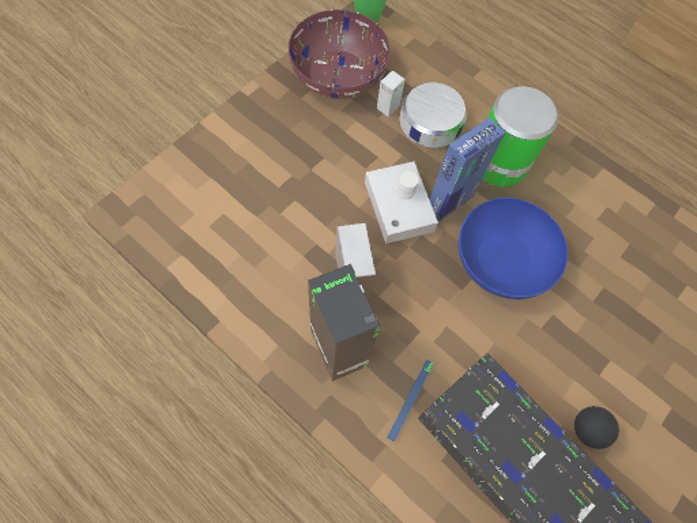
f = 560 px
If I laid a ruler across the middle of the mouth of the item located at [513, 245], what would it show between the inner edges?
12.2 cm
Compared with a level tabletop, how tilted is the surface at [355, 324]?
0 deg
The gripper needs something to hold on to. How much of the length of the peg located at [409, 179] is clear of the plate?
2.8 cm
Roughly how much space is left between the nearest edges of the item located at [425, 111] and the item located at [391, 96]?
0.6 cm
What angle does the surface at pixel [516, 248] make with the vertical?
89 deg
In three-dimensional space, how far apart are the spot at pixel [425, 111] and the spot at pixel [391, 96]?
4.7 cm
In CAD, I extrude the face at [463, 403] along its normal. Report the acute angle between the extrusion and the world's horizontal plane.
90 deg
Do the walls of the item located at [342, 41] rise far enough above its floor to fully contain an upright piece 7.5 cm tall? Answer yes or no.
no
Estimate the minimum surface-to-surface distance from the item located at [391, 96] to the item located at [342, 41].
1.1 cm
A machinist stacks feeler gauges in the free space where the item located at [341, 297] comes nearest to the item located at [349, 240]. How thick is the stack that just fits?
1.6 cm
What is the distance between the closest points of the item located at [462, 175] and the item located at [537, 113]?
2.4 cm
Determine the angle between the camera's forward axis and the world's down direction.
23 deg
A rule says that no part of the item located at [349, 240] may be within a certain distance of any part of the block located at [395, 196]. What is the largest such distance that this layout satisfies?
3.3 cm
